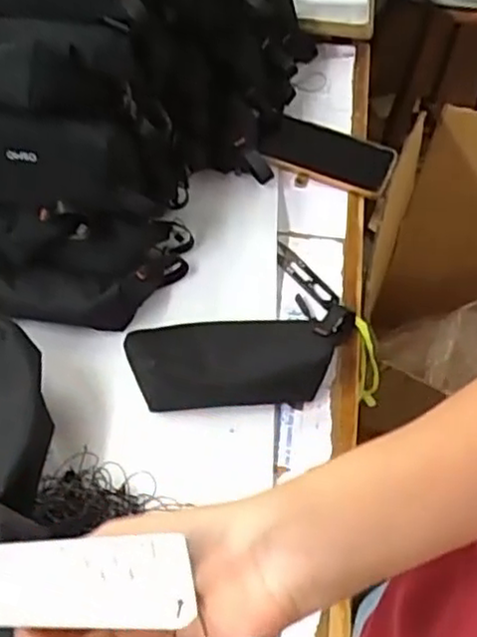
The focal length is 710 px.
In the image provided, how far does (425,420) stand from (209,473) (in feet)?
0.950

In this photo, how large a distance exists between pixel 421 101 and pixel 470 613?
1621 mm

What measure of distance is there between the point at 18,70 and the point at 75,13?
0.113 meters

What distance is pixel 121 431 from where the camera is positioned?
604 millimetres

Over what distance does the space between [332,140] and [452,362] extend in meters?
0.573

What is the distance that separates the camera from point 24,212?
66.0cm

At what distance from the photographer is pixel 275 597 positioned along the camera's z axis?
272mm

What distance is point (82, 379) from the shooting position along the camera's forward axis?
0.643m

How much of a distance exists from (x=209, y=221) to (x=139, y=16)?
205mm

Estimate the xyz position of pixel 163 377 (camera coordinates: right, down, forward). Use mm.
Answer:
(-64, 50, 601)

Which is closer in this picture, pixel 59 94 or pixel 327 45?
pixel 59 94

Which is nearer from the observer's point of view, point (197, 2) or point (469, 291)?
point (197, 2)

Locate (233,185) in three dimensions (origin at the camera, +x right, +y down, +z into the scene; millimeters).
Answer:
(-5, -142, 772)

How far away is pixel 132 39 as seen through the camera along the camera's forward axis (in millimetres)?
637

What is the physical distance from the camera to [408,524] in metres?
0.291

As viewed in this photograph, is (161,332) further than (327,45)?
No

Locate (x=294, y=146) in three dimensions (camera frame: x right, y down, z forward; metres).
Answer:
(0.066, -0.203, 0.849)

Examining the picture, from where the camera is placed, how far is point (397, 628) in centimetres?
31.8

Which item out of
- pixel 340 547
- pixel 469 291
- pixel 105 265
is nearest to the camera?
pixel 340 547

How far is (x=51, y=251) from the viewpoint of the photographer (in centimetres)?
67.4

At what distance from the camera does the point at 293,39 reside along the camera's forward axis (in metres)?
0.870

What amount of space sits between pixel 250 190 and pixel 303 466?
316 mm

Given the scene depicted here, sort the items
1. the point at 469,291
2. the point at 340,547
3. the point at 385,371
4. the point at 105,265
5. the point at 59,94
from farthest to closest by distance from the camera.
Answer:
the point at 469,291
the point at 385,371
the point at 105,265
the point at 59,94
the point at 340,547
